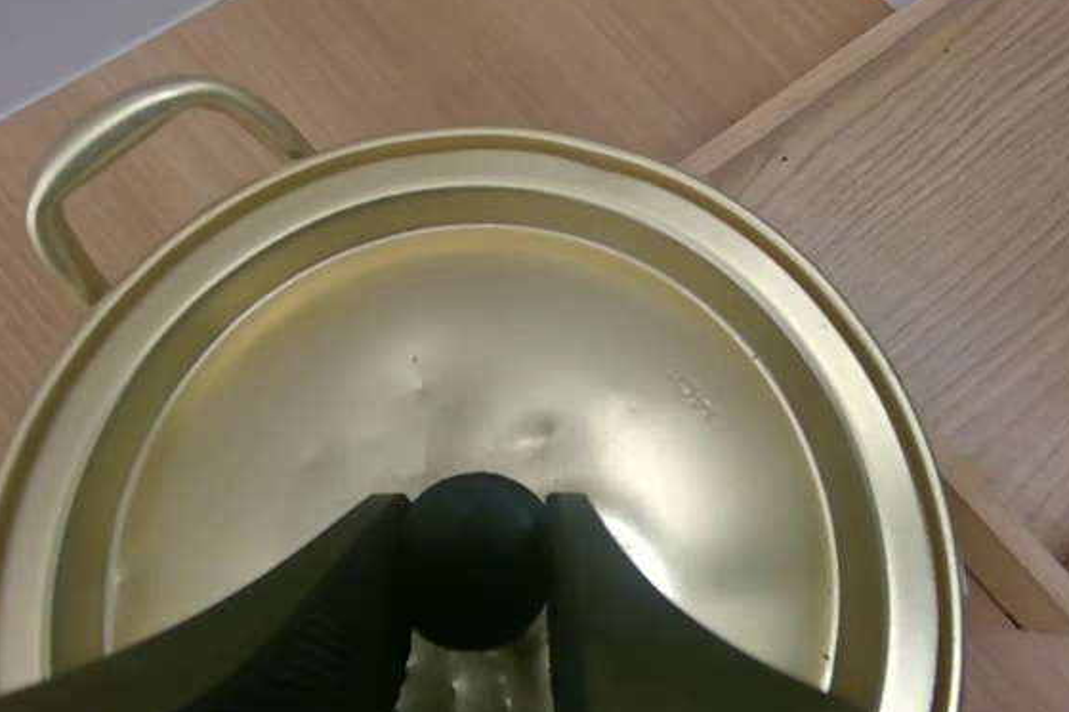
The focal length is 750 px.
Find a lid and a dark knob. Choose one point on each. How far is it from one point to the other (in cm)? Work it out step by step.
Lid: pixel (405, 312), depth ≈ 14.6 cm
Dark knob: pixel (474, 558), depth ≈ 11.1 cm
Difference in the image plane ≈ 4.2 cm
Depth difference = 14.6 - 11.1 = 3.5 cm
Straight-line distance = √(difference in the image plane² + depth difference²) = √(4.2² + 3.5²) = 5.5 cm
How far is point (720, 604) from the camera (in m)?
0.132
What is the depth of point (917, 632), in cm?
13.2
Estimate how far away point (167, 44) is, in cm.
24.1
